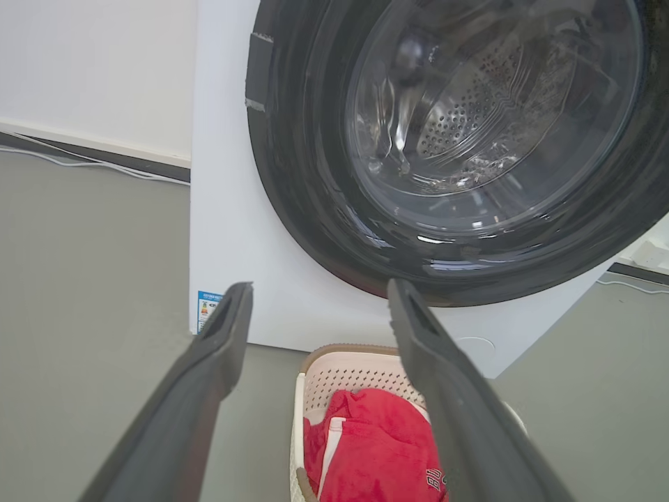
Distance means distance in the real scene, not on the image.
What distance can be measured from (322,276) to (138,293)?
360 mm

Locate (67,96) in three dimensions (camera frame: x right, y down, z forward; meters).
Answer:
(-0.627, -0.363, 0.745)

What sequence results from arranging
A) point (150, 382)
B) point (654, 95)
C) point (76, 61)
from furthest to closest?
point (76, 61) > point (150, 382) > point (654, 95)

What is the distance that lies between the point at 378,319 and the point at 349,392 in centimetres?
10.6

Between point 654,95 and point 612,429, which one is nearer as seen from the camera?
point 654,95

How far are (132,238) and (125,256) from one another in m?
0.06

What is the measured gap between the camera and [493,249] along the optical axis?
16.48 inches

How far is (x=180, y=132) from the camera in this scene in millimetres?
802

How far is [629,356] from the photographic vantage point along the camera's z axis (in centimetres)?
77.0

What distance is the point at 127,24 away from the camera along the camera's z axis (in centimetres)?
65.0

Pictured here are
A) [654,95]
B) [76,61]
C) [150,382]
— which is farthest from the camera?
[76,61]

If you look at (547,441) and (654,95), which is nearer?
(654,95)

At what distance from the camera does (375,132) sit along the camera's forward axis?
0.37m

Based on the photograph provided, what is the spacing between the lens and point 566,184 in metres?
0.40

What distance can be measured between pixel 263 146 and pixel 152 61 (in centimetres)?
57.5

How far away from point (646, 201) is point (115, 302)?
2.478 ft

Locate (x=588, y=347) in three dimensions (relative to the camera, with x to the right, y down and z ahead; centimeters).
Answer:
(56.6, 21.6, 76.2)

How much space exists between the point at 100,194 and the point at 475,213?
2.637ft

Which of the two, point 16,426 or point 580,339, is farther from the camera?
point 580,339

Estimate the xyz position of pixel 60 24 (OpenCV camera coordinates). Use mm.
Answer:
(-570, -472, 642)

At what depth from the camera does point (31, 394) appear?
1.394ft

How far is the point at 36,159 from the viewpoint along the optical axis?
2.623ft

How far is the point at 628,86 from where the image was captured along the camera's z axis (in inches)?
13.04
